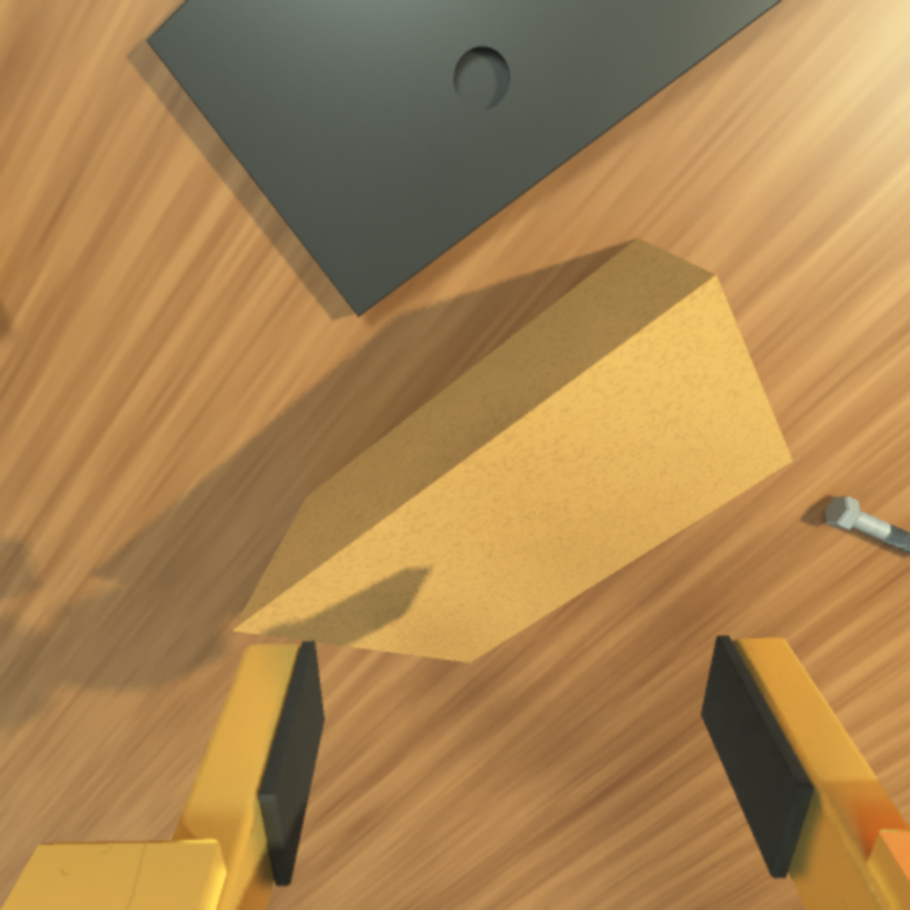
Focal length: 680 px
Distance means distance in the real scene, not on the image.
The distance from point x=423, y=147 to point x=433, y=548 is 4.0 inches.
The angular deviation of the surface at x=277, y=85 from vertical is 90°.
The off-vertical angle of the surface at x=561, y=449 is 51°.
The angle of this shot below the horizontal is 67°.
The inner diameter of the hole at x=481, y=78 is 0.5 inches.
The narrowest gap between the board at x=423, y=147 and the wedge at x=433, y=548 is 1.1 inches.
